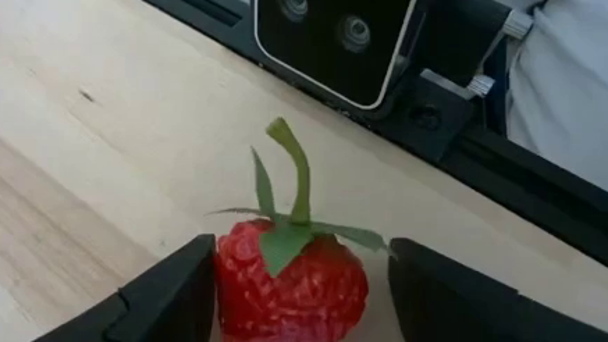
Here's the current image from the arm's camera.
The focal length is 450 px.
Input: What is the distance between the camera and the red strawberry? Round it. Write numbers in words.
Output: Eight centimetres
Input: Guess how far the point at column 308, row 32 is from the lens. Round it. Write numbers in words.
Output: Eleven centimetres
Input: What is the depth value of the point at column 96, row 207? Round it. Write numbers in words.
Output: Twelve centimetres
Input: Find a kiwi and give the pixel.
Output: No kiwi in view
